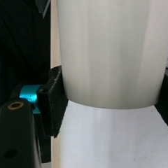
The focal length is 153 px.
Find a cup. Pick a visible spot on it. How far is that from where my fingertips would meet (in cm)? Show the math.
Where the fingertips would meet: pixel (109, 92), depth: about 11.2 cm
Cup: pixel (111, 52), depth: about 5.7 cm
Forward = object depth - fingertip depth = 5.7 - 11.2 = -5.5 cm
Right of the fingertips: about -0.3 cm
Down from the fingertips: about -1.8 cm
Total distance = sqrt(forward^2 + right^2 + down^2) = sqrt((-5.5)^2 + (-0.3)^2 + (-1.8)^2) = 5.8 cm
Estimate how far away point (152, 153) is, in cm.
19.4
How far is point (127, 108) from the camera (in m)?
0.062
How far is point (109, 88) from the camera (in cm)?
6.0
